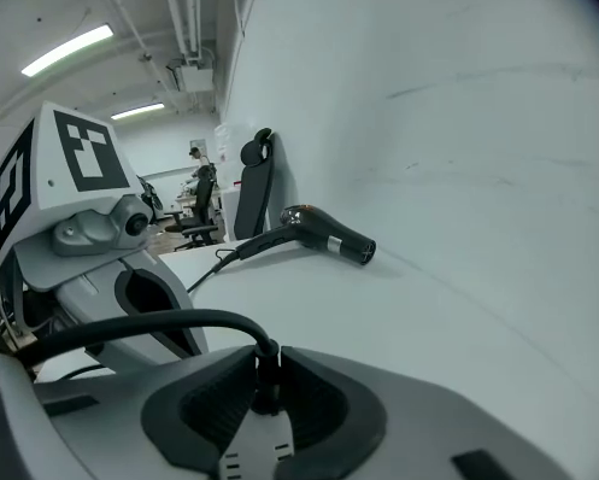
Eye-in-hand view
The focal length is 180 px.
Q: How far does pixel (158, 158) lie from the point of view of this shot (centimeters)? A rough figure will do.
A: 377 cm
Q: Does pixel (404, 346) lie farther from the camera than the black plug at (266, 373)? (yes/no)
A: yes
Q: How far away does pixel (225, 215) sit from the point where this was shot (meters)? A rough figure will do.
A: 1.28 m
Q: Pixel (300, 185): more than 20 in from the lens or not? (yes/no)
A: yes
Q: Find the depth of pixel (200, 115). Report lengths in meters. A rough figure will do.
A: 3.96 m
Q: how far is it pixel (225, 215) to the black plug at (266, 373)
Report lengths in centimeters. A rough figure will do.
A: 132 cm
